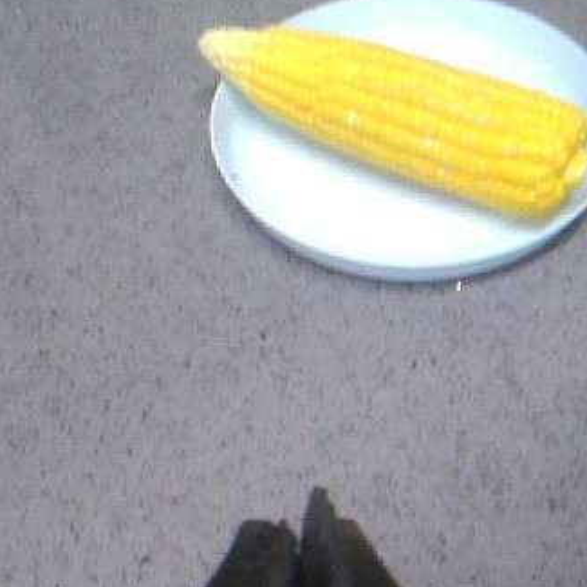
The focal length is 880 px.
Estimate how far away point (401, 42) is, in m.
0.454
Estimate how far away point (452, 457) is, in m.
0.323
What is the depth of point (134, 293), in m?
0.375
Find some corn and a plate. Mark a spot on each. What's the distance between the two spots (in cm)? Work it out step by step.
Corn: at (486, 139), depth ≈ 35.6 cm
Plate: at (333, 208), depth ≈ 39.1 cm
Offset across the image ≈ 6.4 cm
Depth offset = 39.1 − 35.6 = 3.5 cm
Straight-line distance = √(offset across the image² + depth offset²) = √(6.4² + 3.5²) = 7.3 cm
